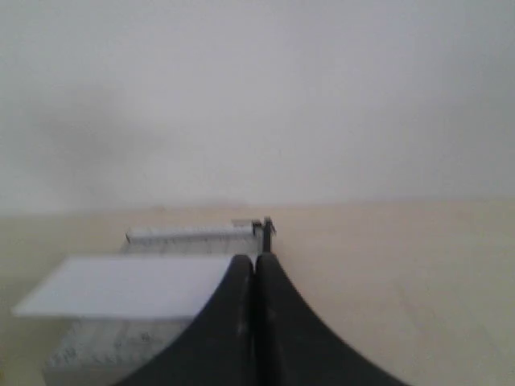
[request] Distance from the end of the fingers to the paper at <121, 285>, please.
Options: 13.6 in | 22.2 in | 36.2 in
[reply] 13.6 in
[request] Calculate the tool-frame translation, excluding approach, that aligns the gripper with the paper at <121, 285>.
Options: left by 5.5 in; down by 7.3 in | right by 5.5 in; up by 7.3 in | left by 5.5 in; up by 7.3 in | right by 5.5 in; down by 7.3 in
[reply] left by 5.5 in; down by 7.3 in
